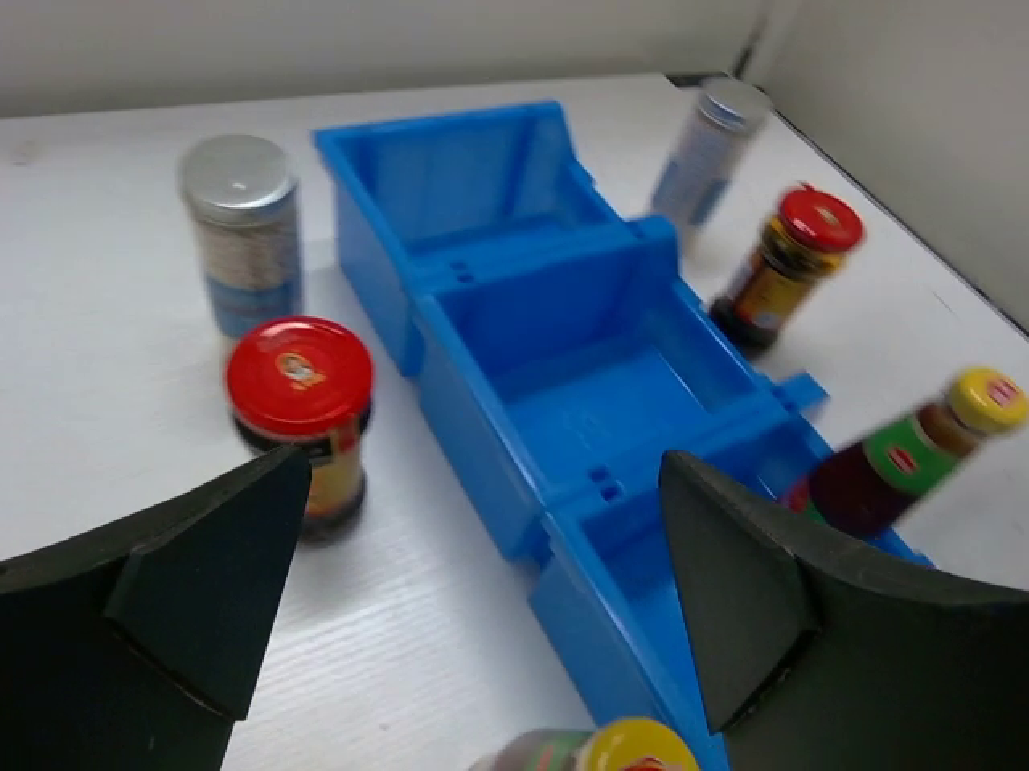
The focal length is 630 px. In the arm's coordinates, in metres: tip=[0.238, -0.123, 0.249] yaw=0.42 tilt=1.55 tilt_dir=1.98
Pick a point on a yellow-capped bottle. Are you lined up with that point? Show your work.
Yellow-capped bottle: at (862, 489)
Going straight down, the gripper lands at: (392, 693)
Error right in the picture ~ 0.229 m
Error up in the picture ~ 0.087 m
Picture right, in the arm's axes = (cos(yaw), sin(yaw)) = (cos(0.42), sin(0.42)) = (0.913, 0.408)
Picture up, in the arm's axes = (-sin(yaw), cos(yaw)) = (-0.408, 0.913)
Move = error right * picture right + error up * picture up = 0.229 * (0.913, 0.408) + 0.087 * (-0.408, 0.913) = (0.174, 0.173) m
New position = tip + move = (0.238, -0.123) + (0.174, 0.173) = (0.412, 0.050) m
Length of the move = sqrt(0.174**2 + 0.173**2) = 0.245 m
Lined up (within 0.02 m)? 0.245 >= 0.02, so no
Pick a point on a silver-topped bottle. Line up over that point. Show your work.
Silver-topped bottle: at (237, 183)
Going straight down, the gripper lands at: (392, 693)
Error right in the picture ~ -0.115 m
Error up in the picture ~ 0.205 m
Picture right, in the arm's axes = (cos(yaw), sin(yaw)) = (cos(0.42), sin(0.42)) = (0.913, 0.408)
Picture up, in the arm's axes = (-sin(yaw), cos(yaw)) = (-0.408, 0.913)
Move = error right * picture right + error up * picture up = -0.115 * (0.913, 0.408) + 0.205 * (-0.408, 0.913) = (-0.189, 0.140) m
New position = tip + move = (0.238, -0.123) + (-0.189, 0.140) = (0.049, 0.017) m
Length of the move = sqrt((-0.189)**2 + 0.140**2) = 0.235 m
Lined up before moving (within 0.02 m)? 0.235 >= 0.02, so no
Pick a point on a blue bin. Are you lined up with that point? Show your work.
Blue bin: at (444, 196)
Going straight down, the gripper lands at: (392, 693)
Error right in the picture ~ -0.002 m
Error up in the picture ~ 0.366 m
Picture right, in the arm's axes = (cos(yaw), sin(yaw)) = (cos(0.42), sin(0.42)) = (0.913, 0.408)
Picture up, in the arm's axes = (-sin(yaw), cos(yaw)) = (-0.408, 0.913)
Move = error right * picture right + error up * picture up = -0.002 * (0.913, 0.408) + 0.366 * (-0.408, 0.913) = (-0.151, 0.333) m
New position = tip + move = (0.238, -0.123) + (-0.151, 0.333) = (0.087, 0.210) m
Length of the move = sqrt((-0.151)**2 + 0.333**2) = 0.366 m
Lined up (within 0.02 m)? 0.366 >= 0.02, so no
